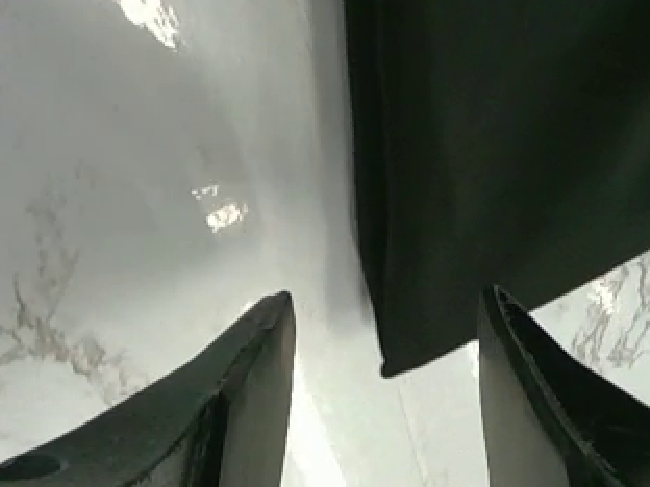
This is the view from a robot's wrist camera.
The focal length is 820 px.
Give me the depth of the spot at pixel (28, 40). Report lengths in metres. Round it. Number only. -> 0.13
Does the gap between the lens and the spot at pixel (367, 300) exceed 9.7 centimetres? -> yes
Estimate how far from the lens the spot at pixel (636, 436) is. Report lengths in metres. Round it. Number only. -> 0.08
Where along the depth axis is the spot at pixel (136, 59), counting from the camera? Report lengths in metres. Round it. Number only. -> 0.14
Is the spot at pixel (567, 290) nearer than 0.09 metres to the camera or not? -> no
